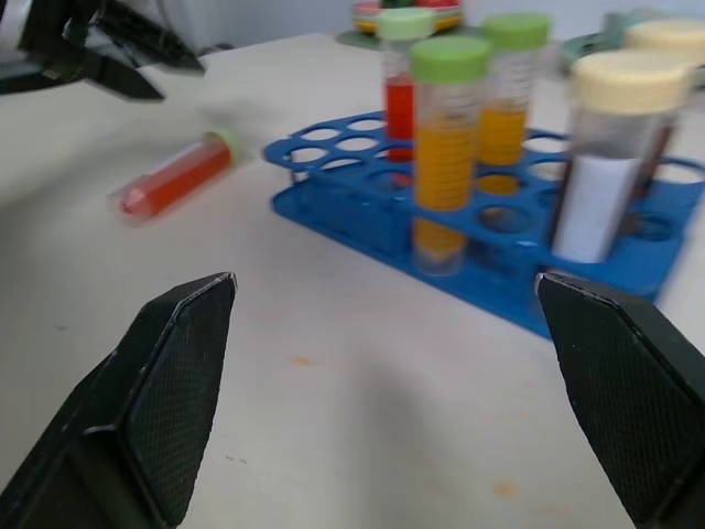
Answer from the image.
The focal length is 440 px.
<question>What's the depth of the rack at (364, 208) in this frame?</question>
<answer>24.7cm</answer>
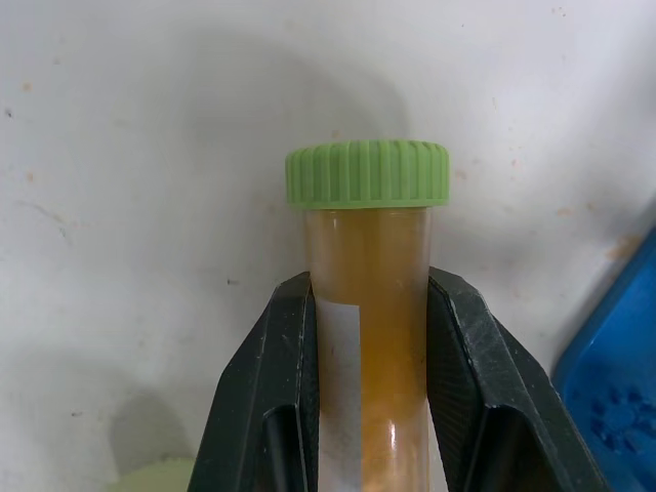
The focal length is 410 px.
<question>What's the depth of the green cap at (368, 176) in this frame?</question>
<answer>7.0cm</answer>
